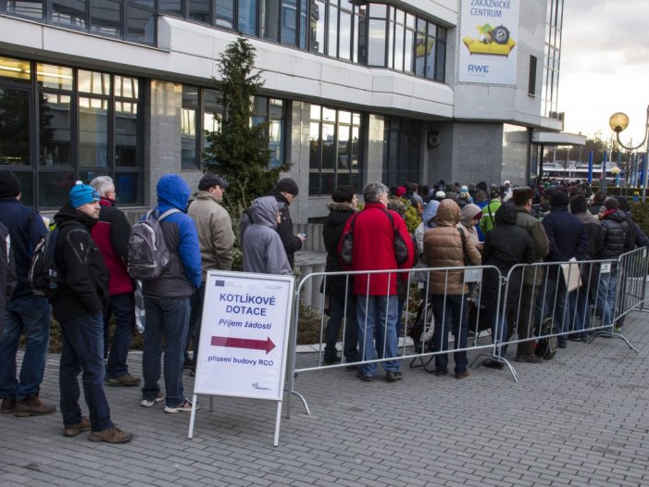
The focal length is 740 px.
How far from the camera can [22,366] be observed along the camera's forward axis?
239 inches

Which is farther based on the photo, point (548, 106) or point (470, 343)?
point (548, 106)

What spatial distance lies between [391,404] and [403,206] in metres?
4.53

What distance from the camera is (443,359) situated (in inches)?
317

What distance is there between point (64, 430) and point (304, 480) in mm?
1995

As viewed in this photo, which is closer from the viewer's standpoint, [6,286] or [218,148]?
[6,286]

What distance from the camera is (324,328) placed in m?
9.75

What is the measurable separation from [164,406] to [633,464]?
12.8 feet

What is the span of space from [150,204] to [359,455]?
14115mm

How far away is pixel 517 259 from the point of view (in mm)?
8400

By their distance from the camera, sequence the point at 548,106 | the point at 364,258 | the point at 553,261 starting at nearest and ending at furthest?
the point at 364,258 < the point at 553,261 < the point at 548,106

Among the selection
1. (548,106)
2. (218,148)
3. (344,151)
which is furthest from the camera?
(548,106)

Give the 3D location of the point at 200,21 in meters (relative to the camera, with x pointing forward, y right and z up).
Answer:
(19.00, -3.20, 5.71)

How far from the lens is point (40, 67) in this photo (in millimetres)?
15860

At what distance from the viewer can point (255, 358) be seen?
590cm

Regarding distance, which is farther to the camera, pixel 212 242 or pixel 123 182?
pixel 123 182

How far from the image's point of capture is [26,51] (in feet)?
48.4

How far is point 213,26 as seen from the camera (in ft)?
63.4

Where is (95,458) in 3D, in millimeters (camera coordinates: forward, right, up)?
(5293, -1638, -1542)

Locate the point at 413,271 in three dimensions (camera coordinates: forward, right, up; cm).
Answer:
(780, 94, -30)

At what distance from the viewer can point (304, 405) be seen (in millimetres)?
6773

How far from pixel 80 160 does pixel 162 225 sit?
38.9 ft

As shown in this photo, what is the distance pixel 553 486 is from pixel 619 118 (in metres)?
14.9
